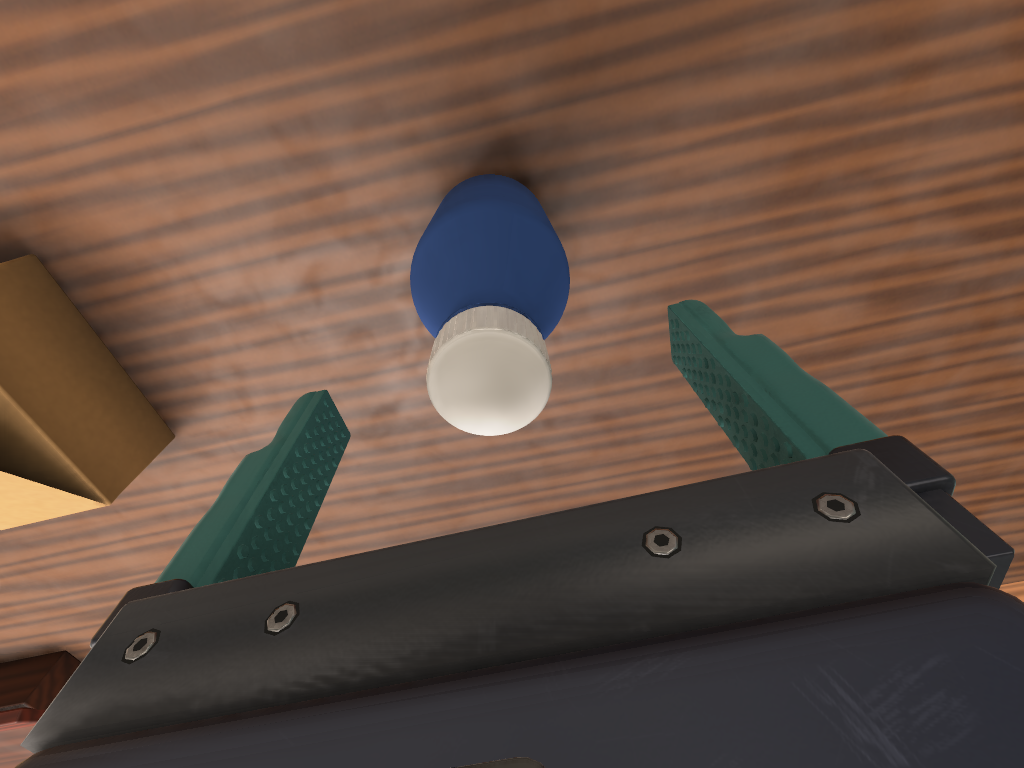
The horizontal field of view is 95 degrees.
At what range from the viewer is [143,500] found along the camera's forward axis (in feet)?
1.229

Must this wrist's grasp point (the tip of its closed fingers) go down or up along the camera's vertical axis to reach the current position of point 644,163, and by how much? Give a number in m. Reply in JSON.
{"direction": "up", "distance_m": 0.121}

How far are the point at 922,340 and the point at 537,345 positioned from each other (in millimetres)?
350

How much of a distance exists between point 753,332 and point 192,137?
1.170 feet

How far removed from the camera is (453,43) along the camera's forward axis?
23.3cm

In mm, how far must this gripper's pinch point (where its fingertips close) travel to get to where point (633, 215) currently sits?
176

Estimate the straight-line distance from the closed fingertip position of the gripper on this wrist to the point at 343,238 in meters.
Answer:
0.179

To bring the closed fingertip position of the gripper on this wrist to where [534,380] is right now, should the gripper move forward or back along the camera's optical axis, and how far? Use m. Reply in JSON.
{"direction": "back", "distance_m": 0.028}

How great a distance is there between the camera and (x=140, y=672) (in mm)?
60

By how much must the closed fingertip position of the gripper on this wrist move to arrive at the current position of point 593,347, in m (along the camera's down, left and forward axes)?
(-0.022, -0.060, 0.168)

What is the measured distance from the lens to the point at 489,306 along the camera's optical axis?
13.0cm

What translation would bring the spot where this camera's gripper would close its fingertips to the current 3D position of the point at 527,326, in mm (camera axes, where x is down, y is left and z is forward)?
(-12, -8, -25)

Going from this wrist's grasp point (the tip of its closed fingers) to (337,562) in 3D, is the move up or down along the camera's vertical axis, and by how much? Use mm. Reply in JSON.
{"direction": "down", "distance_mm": 29}

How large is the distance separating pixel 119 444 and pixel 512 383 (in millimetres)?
308

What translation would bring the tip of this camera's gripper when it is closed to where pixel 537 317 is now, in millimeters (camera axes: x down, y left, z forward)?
(-19, -13, 3)

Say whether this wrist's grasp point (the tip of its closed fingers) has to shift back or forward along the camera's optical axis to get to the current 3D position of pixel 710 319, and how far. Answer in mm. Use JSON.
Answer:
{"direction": "back", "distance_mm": 26}

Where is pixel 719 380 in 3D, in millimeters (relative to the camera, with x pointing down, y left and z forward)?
(-1, -49, 111)

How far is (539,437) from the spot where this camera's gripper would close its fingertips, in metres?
0.211

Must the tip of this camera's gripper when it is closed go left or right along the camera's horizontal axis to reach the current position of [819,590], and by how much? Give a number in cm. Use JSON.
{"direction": "right", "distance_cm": 3.6}

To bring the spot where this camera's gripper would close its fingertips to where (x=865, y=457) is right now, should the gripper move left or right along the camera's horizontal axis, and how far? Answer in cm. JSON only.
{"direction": "right", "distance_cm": 5.0}
